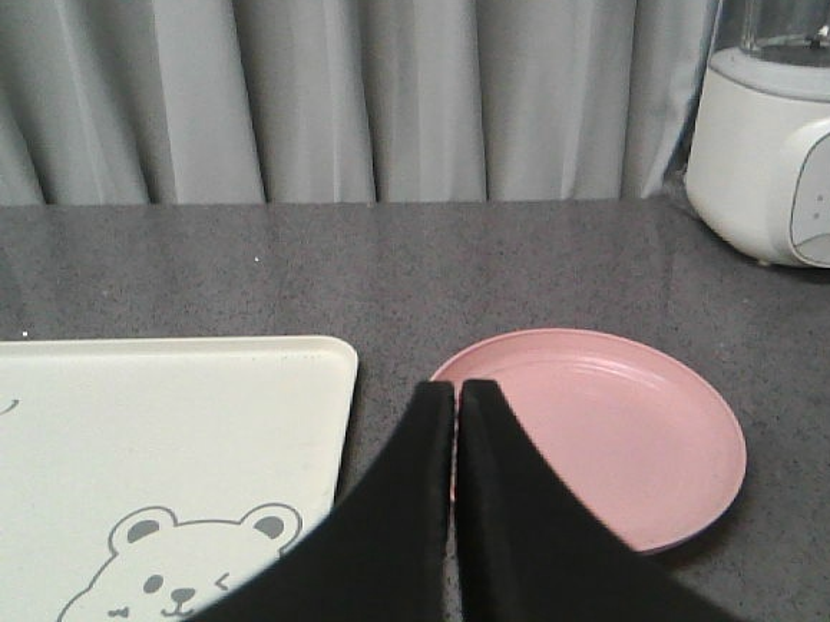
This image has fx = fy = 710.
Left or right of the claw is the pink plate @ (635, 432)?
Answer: right
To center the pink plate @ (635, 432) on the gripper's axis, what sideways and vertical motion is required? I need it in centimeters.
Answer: right: 11.8 / down: 19.9
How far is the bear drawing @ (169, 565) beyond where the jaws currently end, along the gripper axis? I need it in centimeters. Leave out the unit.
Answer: 19.2
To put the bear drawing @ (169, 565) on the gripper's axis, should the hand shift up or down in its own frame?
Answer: down
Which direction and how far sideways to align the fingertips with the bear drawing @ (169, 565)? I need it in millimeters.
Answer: left: 148
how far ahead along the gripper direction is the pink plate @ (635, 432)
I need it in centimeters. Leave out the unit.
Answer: 28.3
